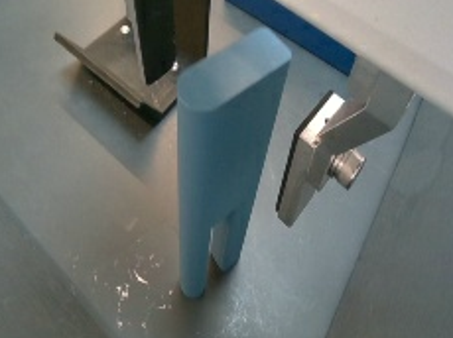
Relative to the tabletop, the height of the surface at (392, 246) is 2.4 centimetres.
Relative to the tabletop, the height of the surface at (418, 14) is 19.8 centimetres.
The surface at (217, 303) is 0.0 centimetres above the tabletop.
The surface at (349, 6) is 19.3 centimetres above the tabletop.
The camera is 23.1 centimetres above the tabletop.
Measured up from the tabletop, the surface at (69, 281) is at 0.0 centimetres.
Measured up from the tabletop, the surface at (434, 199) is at 3.8 centimetres.
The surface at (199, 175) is 11.9 centimetres above the tabletop.
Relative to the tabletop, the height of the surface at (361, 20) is 19.2 centimetres.
